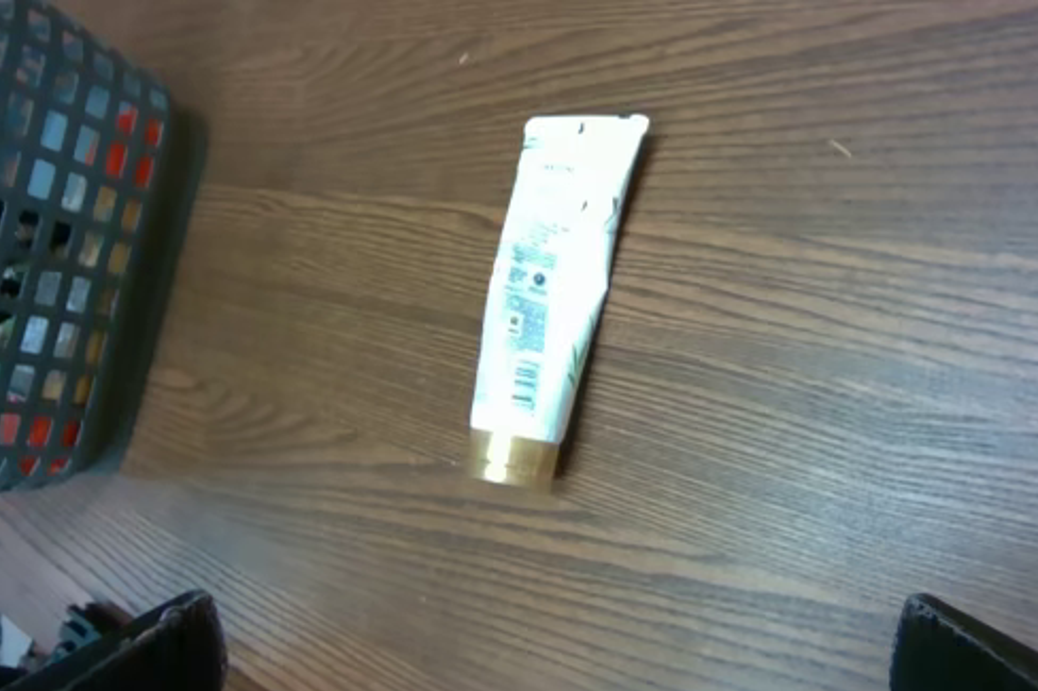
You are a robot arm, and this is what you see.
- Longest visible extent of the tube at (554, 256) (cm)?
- That's around 20.8 centimetres.
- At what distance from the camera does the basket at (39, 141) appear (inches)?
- Around 18.9 inches.
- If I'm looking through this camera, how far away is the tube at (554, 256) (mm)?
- The camera is 371 millimetres from the tube at (554, 256).
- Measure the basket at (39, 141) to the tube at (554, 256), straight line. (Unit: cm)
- Roughly 39.1 centimetres.
